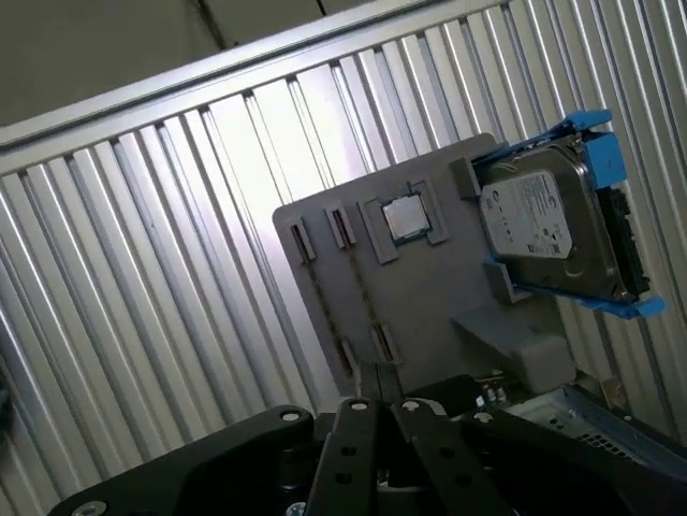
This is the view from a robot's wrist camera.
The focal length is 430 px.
The spot at column 391, row 244 is at a depth of 360 millimetres.
Going straight from the spot at column 536, row 307 to the spot at column 391, row 244 covers 150 millimetres.
The estimated depth of the spot at column 412, row 126 from the camera is 369 millimetres.
From the lens, the spot at column 282, row 160 is about 364 millimetres away.
The camera is separated from the spot at column 639, row 345 by 403 millimetres.
